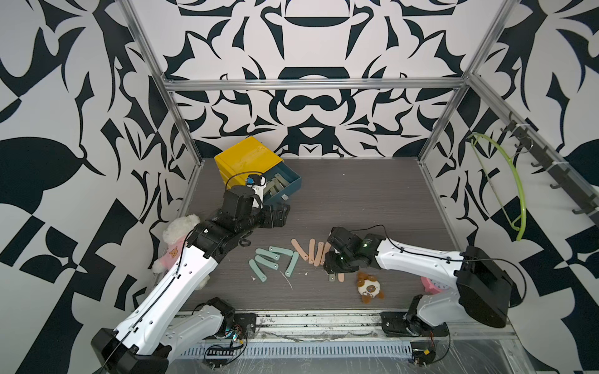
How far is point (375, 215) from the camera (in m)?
1.026
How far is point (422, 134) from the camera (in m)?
1.159
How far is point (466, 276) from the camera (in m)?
0.432
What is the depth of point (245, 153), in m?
0.941
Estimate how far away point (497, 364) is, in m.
0.704
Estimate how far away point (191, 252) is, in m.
0.466
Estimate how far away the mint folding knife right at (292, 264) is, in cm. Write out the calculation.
Actual span ≈ 9.7 cm
Endpoints: (286, 276), (297, 251)
Apparent span = √((297 − 286)² + (276 − 251)²) = 27 px
Focal length ≈ 240 px
Depth = focal length × actual span ÷ apparent span = 240 × 9.7 ÷ 27 = 86.2 cm
